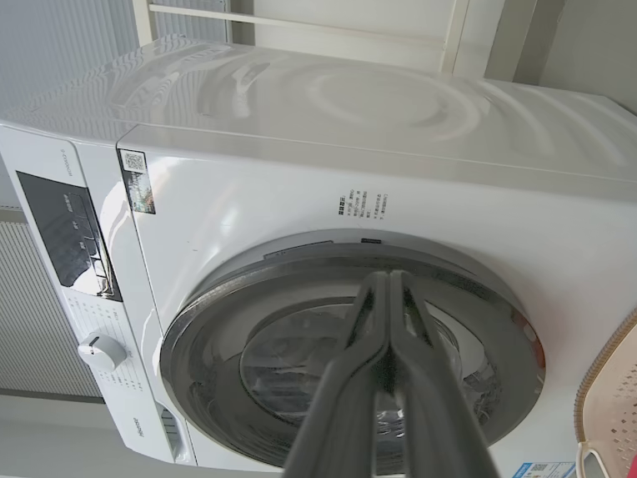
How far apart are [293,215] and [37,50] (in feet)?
4.02

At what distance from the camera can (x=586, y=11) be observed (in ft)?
2.79

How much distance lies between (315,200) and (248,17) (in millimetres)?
1041

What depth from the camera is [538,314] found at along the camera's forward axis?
1.531ft

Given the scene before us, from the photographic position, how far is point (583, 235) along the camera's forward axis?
0.40 m

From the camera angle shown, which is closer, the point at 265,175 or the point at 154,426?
the point at 265,175

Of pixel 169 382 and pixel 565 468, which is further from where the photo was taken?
pixel 565 468

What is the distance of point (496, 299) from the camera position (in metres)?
0.41

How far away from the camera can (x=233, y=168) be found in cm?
41.0

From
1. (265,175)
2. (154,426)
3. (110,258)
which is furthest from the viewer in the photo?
(154,426)

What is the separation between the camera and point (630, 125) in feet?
2.01

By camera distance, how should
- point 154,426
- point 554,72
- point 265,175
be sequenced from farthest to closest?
point 554,72
point 154,426
point 265,175

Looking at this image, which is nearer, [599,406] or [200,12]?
[599,406]

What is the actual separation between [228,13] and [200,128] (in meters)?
0.95

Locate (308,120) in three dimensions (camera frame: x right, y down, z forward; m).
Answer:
(-0.012, -0.143, 0.505)

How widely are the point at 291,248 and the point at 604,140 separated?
46.8cm

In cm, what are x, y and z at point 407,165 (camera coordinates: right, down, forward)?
(9.0, -7.5, 41.5)

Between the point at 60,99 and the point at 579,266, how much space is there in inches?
24.05

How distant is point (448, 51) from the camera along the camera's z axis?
1189 mm

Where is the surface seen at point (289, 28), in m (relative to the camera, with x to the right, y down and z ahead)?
(-0.086, -0.631, 1.266)

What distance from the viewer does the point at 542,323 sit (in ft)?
1.55

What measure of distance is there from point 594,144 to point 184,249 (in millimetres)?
536

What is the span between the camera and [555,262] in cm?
42.4
